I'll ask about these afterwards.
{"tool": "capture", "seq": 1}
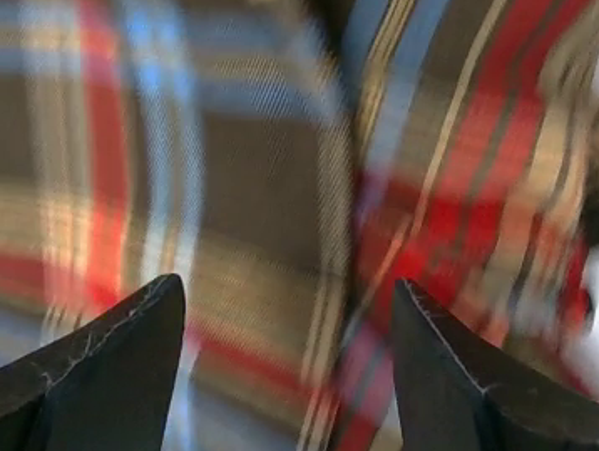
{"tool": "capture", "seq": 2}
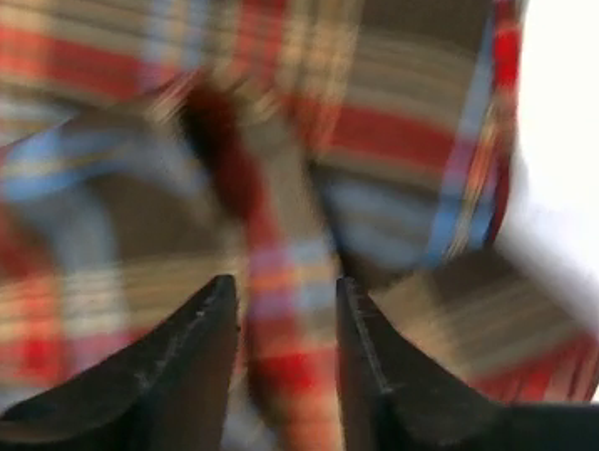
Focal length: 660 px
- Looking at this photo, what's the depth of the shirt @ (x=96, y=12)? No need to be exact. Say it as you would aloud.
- twenty-three centimetres
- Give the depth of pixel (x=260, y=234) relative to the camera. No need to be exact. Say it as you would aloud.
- twenty-two centimetres
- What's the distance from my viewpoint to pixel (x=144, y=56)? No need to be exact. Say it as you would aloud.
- twenty-three centimetres
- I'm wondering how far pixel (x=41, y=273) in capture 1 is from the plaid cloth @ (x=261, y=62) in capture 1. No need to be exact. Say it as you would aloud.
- twelve centimetres
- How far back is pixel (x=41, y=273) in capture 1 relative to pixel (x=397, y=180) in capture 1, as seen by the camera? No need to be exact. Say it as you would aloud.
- seven centimetres
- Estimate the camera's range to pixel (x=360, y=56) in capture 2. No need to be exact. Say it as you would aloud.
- twenty-one centimetres
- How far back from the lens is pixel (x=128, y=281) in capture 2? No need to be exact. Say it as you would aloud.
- twenty-three centimetres
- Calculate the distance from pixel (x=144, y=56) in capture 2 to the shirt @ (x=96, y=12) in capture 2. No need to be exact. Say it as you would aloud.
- two centimetres
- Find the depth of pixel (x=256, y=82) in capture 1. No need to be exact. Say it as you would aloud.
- seventeen centimetres
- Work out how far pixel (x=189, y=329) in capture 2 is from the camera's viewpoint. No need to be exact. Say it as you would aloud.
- eleven centimetres
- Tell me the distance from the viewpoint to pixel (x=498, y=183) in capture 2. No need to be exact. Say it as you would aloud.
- twenty centimetres
